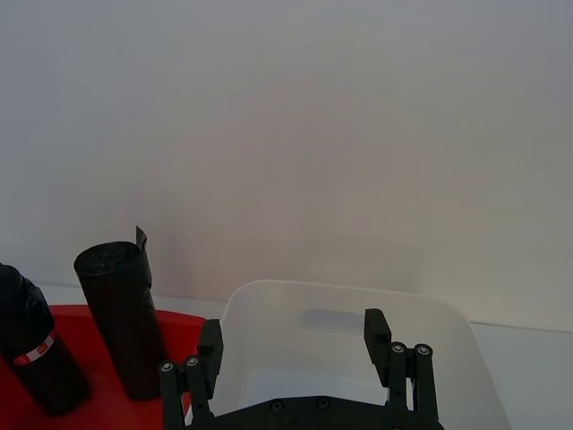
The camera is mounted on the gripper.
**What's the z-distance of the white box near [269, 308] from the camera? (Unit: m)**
0.325 meters

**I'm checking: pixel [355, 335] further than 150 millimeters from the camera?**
yep

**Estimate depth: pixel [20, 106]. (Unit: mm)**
325 millimeters

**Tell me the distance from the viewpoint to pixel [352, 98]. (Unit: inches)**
11.4 inches

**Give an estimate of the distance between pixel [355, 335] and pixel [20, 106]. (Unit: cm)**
38.2 centimeters

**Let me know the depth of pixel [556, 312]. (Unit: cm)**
39.9 centimeters

